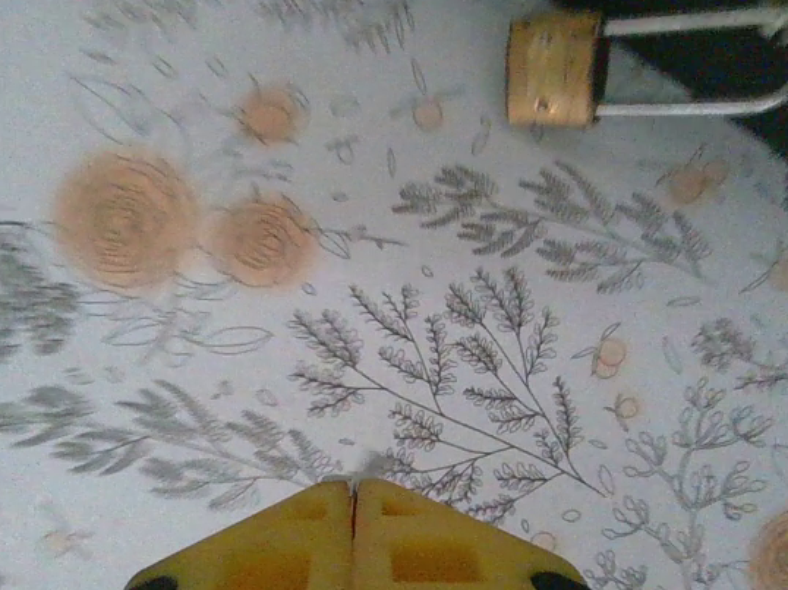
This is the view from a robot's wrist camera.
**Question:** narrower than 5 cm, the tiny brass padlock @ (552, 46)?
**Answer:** Yes.

